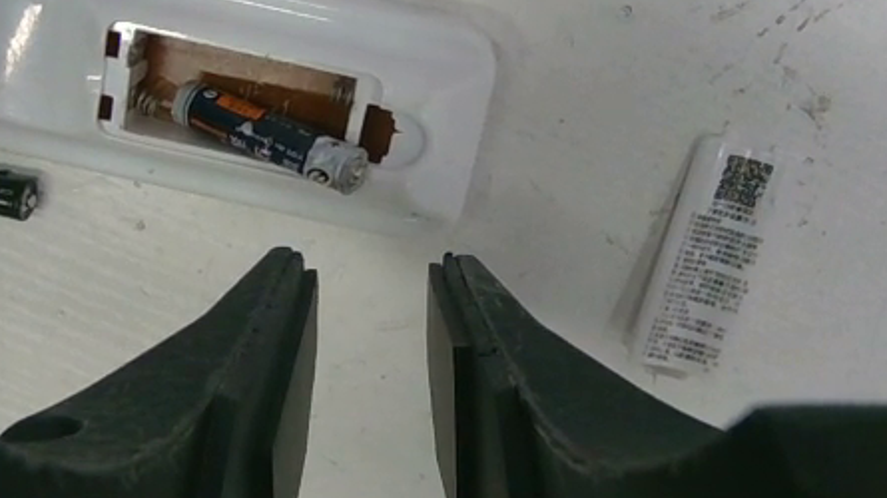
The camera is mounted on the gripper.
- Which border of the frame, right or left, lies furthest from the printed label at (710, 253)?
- left
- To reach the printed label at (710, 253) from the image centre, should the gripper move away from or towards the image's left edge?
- away from
